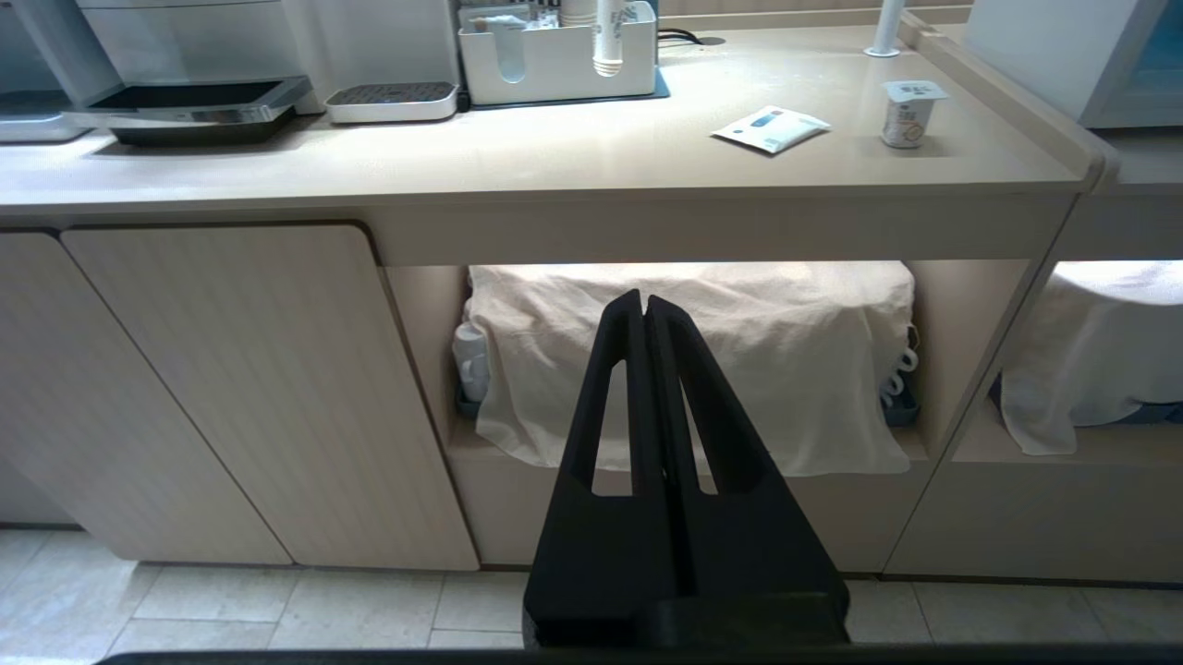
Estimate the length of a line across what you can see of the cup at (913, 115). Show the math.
Real size ≈ 7.6 cm
Opposite edges: (912, 148), (915, 80)
Size in the image = √((915 - 912)² + (148 - 80)²) = 68 px
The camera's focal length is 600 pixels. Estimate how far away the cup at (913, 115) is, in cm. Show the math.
Depth = focal length · real size / size in the image = 600 · 7.6 / 68 = 67.1 cm
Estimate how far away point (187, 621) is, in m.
1.242
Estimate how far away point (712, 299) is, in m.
0.992
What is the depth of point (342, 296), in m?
0.786
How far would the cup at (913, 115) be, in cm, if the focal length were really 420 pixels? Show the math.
Depth = focal length · real size / size in the image = 420 · 7.6 / 68 = 46.9 cm
